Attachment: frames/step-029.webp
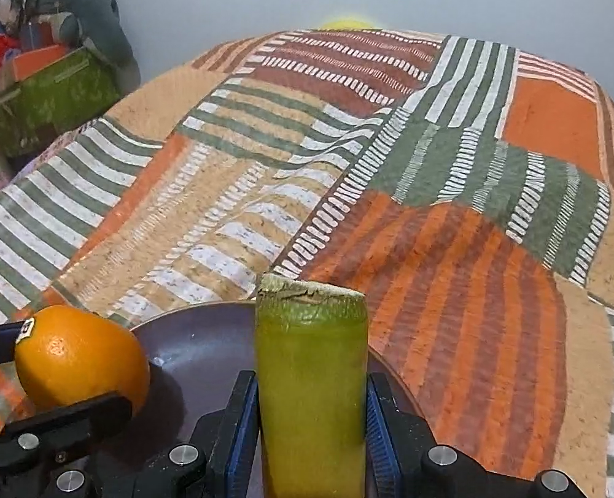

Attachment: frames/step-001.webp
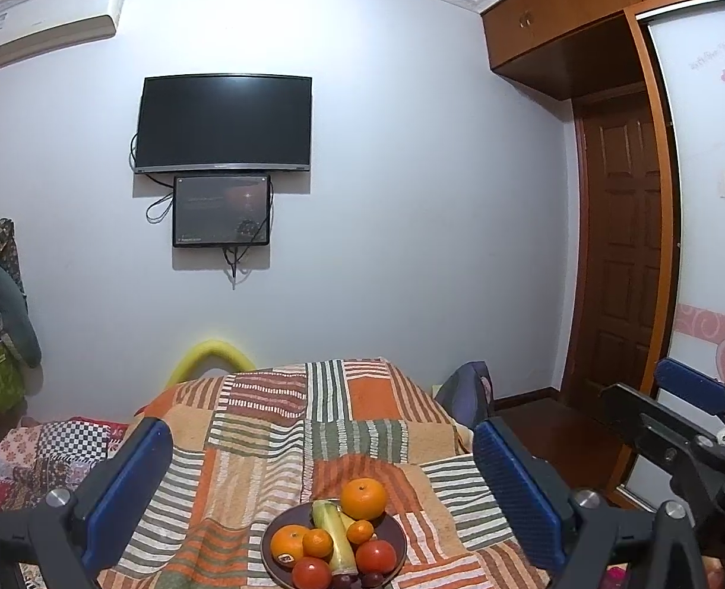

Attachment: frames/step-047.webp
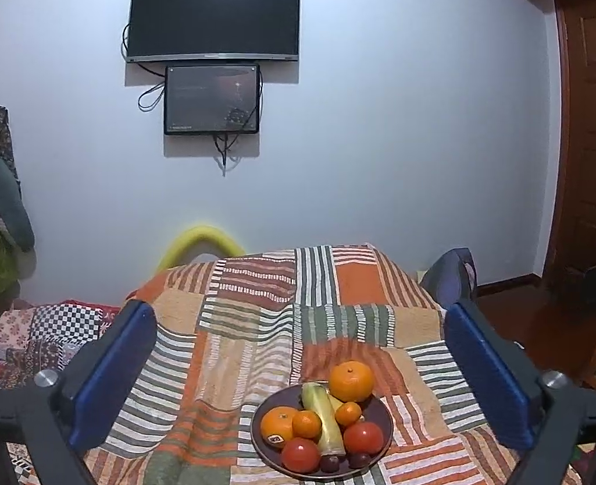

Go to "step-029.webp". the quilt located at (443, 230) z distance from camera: 0.240 m
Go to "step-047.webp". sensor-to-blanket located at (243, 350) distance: 0.650 m
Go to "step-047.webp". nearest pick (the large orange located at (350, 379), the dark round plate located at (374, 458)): the dark round plate
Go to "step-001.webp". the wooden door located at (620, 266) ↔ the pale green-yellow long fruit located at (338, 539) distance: 2.131 m
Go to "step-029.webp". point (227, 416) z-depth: 0.090 m
